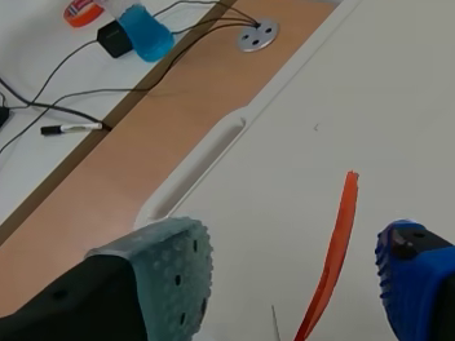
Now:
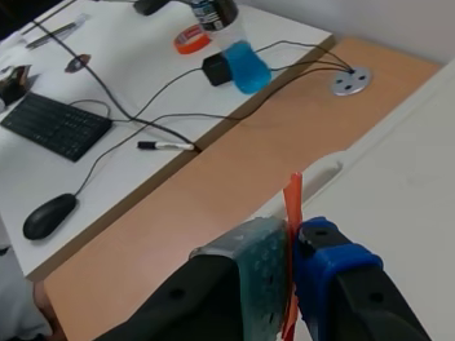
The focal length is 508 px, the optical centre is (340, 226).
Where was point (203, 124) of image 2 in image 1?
[109, 100]
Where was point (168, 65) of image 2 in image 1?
[61, 40]
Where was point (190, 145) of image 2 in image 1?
[98, 124]
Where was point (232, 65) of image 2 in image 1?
[129, 32]
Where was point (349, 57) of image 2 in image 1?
[253, 10]
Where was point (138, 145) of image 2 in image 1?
[42, 131]
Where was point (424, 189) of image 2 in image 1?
[329, 134]
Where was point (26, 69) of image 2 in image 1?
out of view
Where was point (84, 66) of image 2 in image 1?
out of view
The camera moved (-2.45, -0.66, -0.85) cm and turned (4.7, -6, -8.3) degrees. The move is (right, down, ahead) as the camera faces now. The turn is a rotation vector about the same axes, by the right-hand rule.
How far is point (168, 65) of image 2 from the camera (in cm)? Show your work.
In image 1: (61, 40)
Lens distortion: too large to triangulate
Depth ≈ 111.2 cm
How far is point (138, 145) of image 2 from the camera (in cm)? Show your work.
In image 1: (42, 131)
Lens distortion: too large to triangulate
Depth ≈ 93.5 cm
